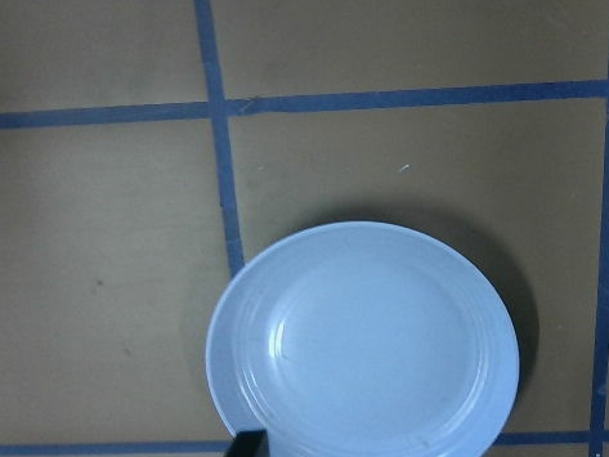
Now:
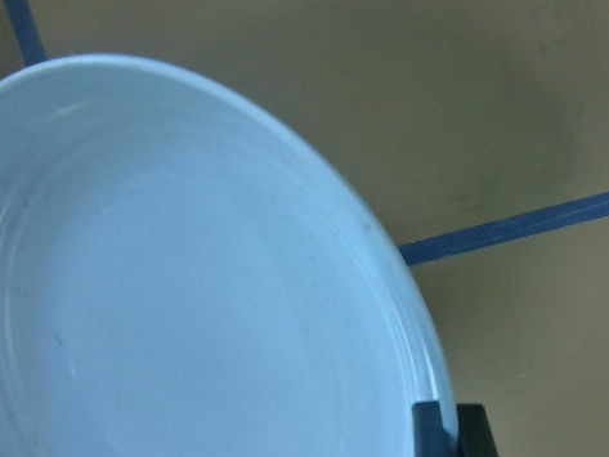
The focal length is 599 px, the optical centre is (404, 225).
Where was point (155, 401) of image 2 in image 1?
out of view
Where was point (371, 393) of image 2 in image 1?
out of view
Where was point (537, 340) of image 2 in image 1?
[122, 195]
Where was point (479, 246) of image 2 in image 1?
[86, 121]
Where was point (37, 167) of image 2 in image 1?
out of view
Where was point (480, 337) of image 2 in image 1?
[83, 185]
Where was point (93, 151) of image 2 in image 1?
out of view
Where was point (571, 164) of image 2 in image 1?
[152, 77]
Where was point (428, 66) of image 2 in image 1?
out of view
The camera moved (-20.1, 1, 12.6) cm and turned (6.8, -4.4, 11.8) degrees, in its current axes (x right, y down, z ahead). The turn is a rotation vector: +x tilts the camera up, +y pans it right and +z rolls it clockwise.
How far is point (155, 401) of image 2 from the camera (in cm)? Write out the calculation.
Match in image 1: out of view, so can't triangulate
Depth by eye ~ 20.9 cm
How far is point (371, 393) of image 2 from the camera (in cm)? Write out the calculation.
Match in image 1: out of view, so can't triangulate
Depth by eye ~ 19.3 cm
